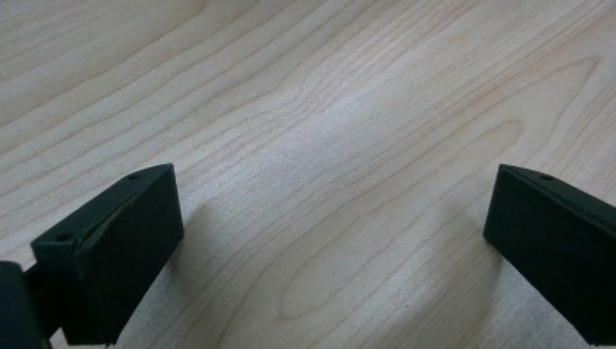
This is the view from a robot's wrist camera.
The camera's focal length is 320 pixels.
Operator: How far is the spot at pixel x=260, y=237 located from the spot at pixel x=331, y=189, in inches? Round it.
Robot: 1
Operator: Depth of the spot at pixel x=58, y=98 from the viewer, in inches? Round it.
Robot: 5
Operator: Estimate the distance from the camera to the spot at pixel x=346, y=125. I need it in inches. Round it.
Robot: 5
